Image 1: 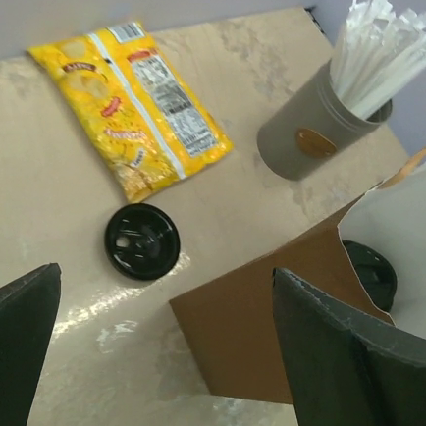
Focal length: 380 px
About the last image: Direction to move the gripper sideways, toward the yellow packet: left.
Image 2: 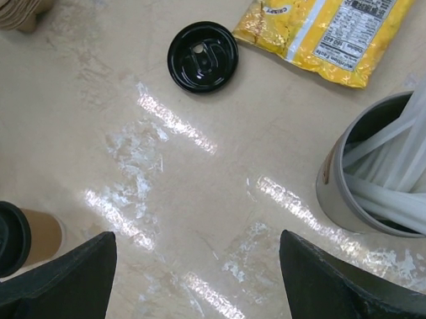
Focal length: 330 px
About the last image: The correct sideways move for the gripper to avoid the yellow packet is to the left.
